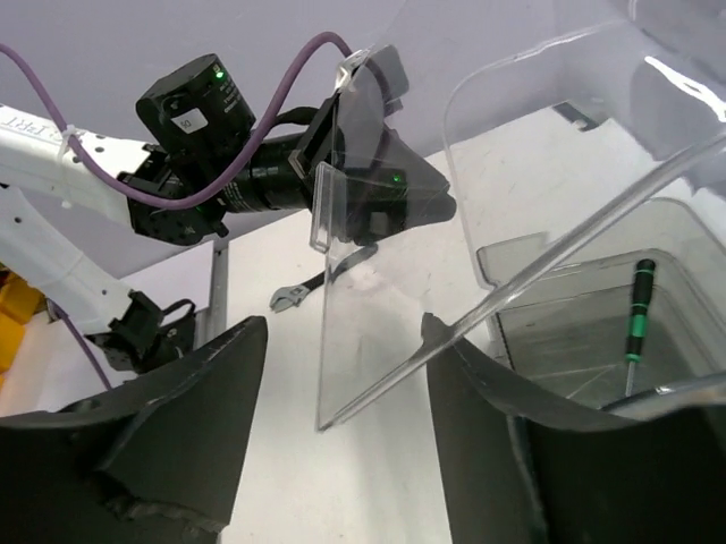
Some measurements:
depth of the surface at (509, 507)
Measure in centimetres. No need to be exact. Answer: Estimated at 7 cm.
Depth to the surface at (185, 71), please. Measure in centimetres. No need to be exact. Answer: 30 cm or so.
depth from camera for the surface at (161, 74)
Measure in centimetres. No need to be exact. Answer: Somewhere near 68 cm.
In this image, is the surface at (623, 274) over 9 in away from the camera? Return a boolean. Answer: True
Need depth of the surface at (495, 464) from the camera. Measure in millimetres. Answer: Maybe 75 mm.
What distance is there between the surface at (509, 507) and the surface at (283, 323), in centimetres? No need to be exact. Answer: Roughly 62 cm in a straight line.
